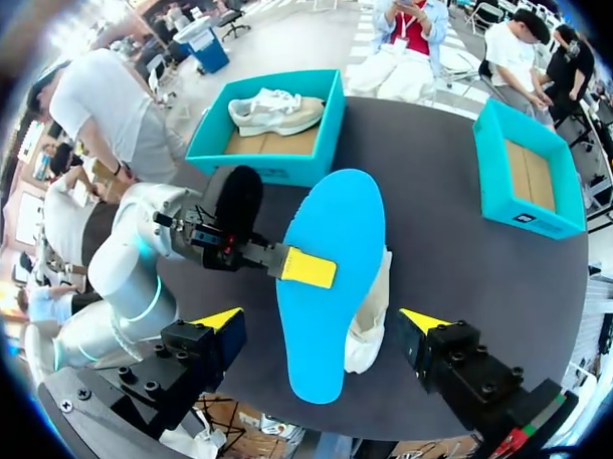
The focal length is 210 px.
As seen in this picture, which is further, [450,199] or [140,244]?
[450,199]

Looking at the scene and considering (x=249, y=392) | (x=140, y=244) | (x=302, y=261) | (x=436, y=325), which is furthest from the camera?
(x=249, y=392)

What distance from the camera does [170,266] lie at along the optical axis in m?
0.600

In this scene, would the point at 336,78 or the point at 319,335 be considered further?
the point at 336,78

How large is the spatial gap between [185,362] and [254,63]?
2.947 metres

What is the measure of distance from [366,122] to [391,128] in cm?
7.3

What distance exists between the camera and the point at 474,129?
0.424 m

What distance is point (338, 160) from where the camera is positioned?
52.1 cm

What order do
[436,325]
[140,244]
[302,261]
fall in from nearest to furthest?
[436,325], [302,261], [140,244]

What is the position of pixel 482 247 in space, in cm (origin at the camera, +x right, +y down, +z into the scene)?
(42.5, 4.1, 38.0)

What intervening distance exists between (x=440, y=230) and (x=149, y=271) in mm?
576

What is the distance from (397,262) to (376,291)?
0.117 meters

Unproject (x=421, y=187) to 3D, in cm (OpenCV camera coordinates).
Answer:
(27.7, -10.5, 45.2)

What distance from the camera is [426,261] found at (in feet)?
1.364

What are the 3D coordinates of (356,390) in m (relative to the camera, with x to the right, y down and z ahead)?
(0.112, 0.384, 0.388)

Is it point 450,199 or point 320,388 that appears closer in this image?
point 320,388

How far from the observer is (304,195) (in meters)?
0.523

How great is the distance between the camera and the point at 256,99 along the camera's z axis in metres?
0.505

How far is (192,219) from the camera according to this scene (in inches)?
7.40

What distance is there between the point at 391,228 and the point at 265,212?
12.31 inches

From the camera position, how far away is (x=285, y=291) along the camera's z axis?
0.180 m

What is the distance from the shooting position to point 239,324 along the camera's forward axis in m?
0.098

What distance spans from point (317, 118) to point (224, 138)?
30.9cm
